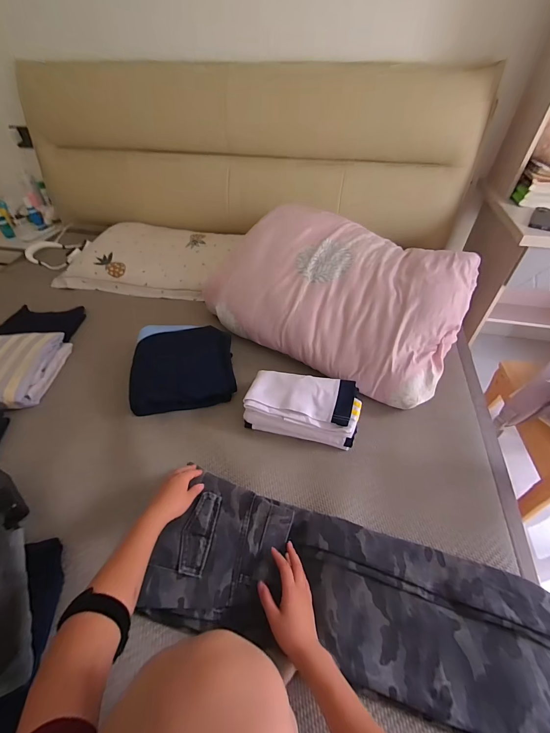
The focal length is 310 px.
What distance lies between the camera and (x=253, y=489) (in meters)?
0.652

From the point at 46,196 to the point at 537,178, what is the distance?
2155mm

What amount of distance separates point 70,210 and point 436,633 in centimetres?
217.8

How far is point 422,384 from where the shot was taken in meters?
0.746

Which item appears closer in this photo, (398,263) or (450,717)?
(450,717)

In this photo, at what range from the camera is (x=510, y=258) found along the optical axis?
983 mm

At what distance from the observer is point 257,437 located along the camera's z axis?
0.748 metres

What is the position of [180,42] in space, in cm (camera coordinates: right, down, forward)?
(-49.6, -169.6, 163.7)

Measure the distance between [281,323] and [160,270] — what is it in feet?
2.010

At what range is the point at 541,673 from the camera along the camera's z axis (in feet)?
1.495

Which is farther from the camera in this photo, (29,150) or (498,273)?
(29,150)

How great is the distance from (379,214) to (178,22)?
1485mm

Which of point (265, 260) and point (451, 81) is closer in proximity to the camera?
point (265, 260)

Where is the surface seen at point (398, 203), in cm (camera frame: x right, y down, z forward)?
(48.1, -63.4, 121.6)

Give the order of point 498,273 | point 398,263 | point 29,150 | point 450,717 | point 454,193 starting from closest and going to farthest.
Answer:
point 450,717 → point 398,263 → point 498,273 → point 454,193 → point 29,150

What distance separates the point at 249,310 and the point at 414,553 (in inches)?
26.28

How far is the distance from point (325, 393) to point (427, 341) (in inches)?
11.01

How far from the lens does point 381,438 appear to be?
72.7cm

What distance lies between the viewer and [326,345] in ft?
2.649

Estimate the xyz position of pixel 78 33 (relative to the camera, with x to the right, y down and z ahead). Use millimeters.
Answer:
(-934, -1587, 1489)

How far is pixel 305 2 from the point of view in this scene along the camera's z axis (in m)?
1.569

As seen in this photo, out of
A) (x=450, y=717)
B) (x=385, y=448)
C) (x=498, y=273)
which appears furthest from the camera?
(x=498, y=273)

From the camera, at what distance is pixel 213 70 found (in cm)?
156.7
